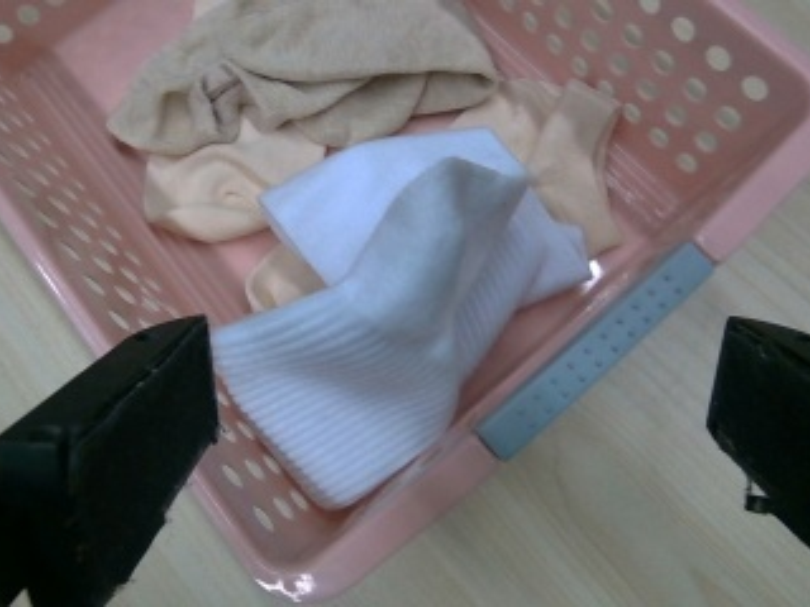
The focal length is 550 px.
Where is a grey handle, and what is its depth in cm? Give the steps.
Pixel: (596, 350)
Edge pixels: (490, 446), (701, 253)
Size in the image = sqrt((701 - 490)**2 + (446 - 253)**2) = 286 px
Physical size ~ 7.7 cm
Distance from the camera = focal length * physical size / size in the image = 550 * 7.7 / 286 = 14.8 cm
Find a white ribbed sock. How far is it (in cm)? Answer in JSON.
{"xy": [386, 342], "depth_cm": 15.0}
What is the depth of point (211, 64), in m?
0.24
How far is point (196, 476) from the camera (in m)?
0.14
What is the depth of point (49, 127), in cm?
25.7
